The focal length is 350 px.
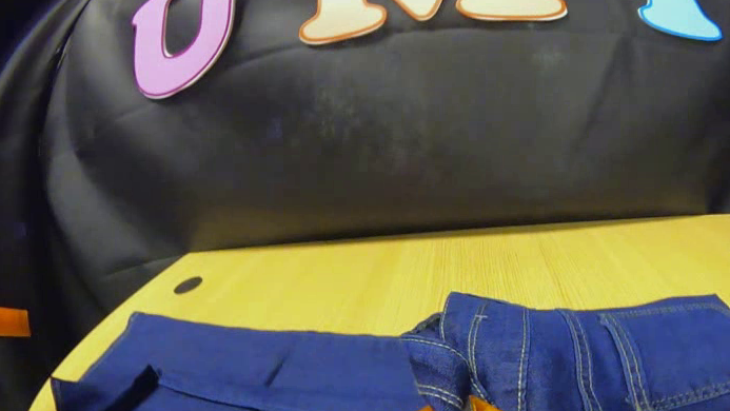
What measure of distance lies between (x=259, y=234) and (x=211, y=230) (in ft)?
0.381

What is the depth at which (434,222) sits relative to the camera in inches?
19.30

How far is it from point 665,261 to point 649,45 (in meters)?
0.367

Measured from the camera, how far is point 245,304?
0.407 meters

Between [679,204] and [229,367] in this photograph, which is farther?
[679,204]

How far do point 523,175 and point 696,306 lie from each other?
30.7 centimetres

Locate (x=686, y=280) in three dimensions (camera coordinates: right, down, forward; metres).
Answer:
(0.347, 0.081, 0.234)

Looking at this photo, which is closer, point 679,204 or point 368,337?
point 368,337

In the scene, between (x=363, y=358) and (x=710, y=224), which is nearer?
(x=363, y=358)

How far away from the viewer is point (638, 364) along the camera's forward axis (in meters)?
0.129

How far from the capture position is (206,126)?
504 millimetres

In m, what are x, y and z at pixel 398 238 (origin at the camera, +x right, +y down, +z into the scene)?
(0.051, 0.057, 0.506)

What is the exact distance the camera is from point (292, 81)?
0.451 m

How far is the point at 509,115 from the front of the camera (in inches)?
15.96

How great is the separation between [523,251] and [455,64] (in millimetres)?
295

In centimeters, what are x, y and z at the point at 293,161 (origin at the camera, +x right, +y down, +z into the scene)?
(-11.0, -7.6, 50.0)

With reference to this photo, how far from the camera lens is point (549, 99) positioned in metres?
0.383

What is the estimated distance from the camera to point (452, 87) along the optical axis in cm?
41.2

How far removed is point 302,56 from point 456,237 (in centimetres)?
37.6

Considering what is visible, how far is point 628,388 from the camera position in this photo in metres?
0.116

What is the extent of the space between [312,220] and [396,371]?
0.357 meters
